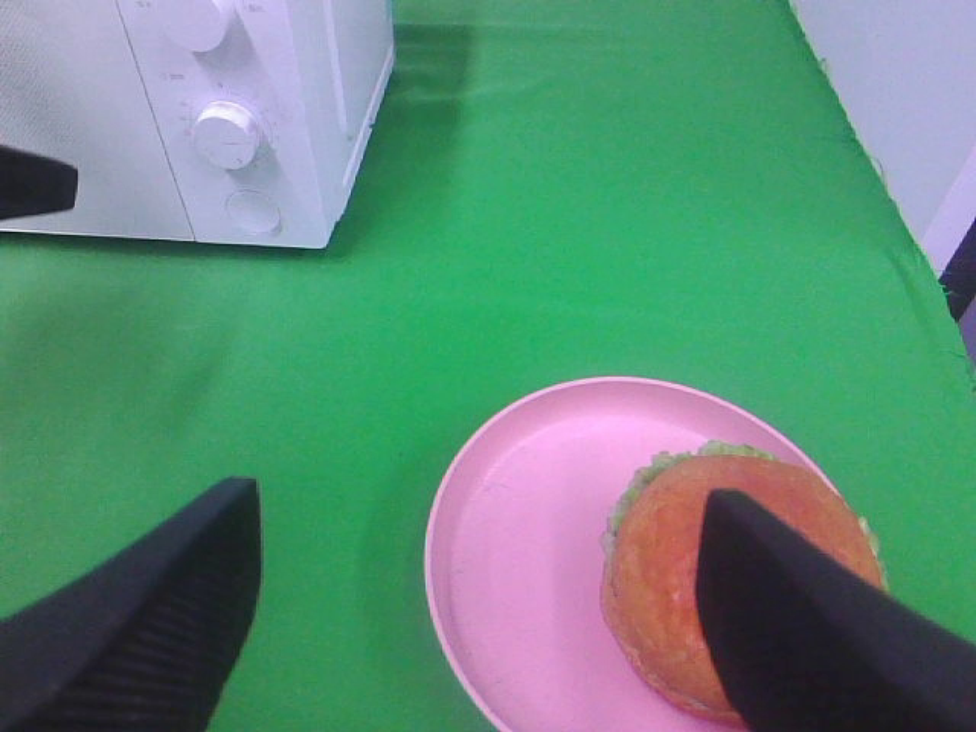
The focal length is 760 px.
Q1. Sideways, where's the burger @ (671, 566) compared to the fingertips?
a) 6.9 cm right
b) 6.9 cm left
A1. a)

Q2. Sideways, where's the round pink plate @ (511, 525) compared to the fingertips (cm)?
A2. 1.6 cm right

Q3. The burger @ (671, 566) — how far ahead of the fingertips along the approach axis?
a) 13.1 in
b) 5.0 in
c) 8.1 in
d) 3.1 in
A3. b)

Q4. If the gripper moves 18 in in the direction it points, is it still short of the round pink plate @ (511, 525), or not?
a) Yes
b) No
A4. b)

